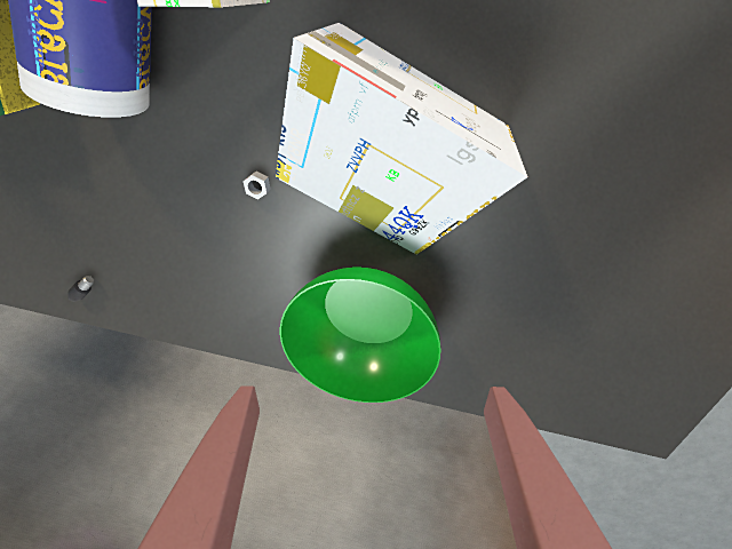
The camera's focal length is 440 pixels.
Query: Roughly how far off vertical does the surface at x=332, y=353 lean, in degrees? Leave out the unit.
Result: 35
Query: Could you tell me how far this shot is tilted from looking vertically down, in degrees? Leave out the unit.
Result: 35
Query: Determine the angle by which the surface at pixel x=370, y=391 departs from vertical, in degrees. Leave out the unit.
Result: 10
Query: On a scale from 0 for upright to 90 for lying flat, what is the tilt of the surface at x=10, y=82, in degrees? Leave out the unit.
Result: 0
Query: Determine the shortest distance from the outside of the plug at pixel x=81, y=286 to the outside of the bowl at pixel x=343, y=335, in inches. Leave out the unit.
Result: 8
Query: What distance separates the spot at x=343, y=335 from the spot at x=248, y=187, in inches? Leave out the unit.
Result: 6
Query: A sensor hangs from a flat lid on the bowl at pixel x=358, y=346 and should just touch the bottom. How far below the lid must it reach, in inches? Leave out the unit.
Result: 2
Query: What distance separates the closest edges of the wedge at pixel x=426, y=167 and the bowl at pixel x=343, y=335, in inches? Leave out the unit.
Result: 1
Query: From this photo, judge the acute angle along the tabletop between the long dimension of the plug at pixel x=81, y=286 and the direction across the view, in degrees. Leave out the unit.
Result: 42
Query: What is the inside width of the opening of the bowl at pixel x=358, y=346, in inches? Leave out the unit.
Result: 5
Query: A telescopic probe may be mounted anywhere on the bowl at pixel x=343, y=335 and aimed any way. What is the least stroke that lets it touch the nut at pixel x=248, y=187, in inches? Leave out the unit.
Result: 3
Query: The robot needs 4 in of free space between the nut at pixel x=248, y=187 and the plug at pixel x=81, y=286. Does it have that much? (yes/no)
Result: yes
